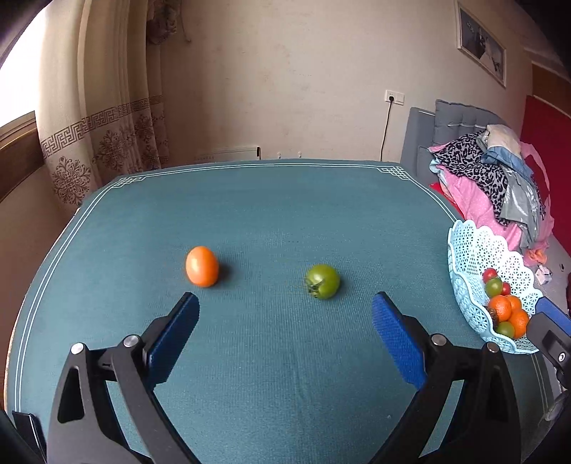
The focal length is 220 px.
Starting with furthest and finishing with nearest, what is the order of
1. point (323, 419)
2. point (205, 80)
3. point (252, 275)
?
point (205, 80), point (252, 275), point (323, 419)

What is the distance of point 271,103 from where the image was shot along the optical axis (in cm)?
117.2

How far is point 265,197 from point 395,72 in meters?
1.54

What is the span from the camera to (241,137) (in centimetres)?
128.4

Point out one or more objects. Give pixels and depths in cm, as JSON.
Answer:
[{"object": "green tomato", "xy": [322, 281], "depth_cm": 20.0}, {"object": "curtain", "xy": [107, 135], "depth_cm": 46.9}, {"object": "teal table", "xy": [271, 375], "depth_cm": 15.6}, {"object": "orange fruit", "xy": [202, 266], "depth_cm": 20.6}]

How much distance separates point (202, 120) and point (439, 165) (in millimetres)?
1589

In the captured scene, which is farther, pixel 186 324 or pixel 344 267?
pixel 344 267

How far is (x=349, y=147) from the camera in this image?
1432 millimetres

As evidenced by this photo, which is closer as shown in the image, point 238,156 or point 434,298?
point 434,298

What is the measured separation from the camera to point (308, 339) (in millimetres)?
183

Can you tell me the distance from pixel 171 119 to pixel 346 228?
51.81 inches

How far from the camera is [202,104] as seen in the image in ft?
3.58

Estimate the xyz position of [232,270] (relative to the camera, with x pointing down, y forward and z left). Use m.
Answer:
(0.040, 0.240, 0.057)

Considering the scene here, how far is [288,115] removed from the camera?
1.24 metres

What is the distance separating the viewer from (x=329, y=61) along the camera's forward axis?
103.5 centimetres

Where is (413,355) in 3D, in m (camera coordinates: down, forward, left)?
(0.045, 0.062, -0.048)

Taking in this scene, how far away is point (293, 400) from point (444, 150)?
1703mm

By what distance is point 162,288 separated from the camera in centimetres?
21.1
